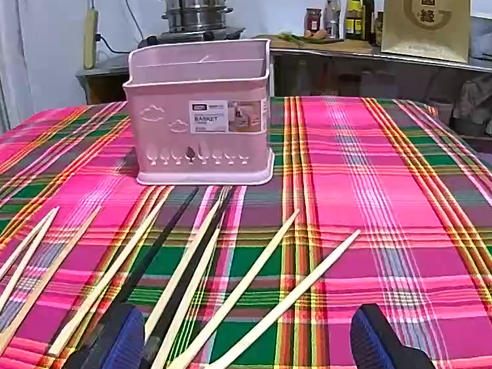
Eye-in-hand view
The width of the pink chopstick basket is 14.2 cm.
